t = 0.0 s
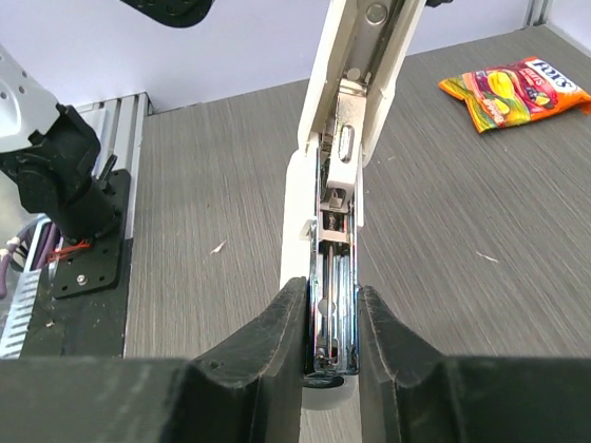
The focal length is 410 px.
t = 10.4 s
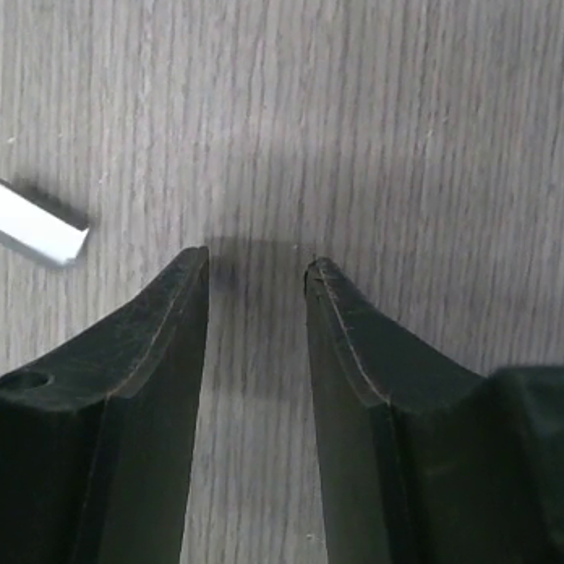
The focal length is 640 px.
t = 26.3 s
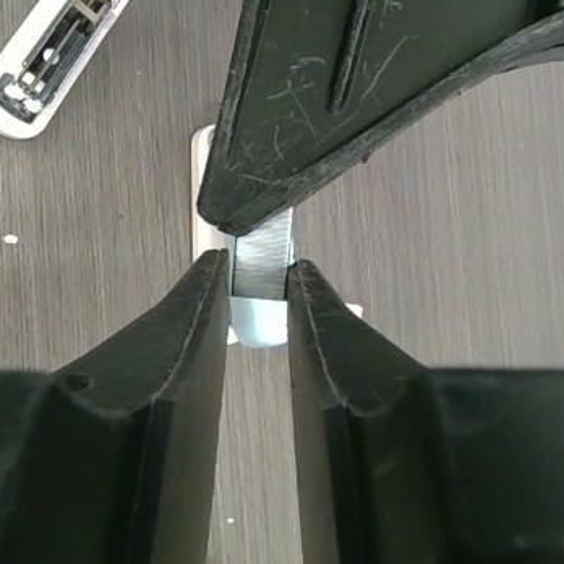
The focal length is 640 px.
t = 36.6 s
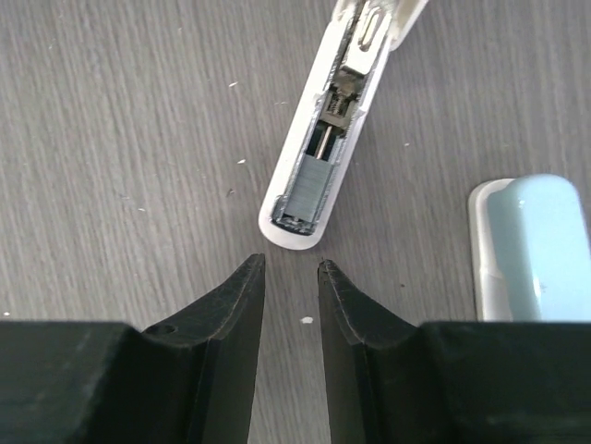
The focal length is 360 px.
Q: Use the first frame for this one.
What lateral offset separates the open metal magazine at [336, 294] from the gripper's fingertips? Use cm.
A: right by 0.2 centimeters
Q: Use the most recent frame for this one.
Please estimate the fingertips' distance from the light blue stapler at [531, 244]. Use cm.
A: approximately 9.4 centimeters
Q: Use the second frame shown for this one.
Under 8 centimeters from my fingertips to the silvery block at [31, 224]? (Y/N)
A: Y
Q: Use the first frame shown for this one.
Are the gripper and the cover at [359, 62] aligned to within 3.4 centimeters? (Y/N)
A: N
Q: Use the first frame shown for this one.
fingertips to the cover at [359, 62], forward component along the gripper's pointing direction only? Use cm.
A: approximately 6.0 centimeters
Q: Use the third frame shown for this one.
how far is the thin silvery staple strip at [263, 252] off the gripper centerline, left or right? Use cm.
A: right by 0.2 centimeters
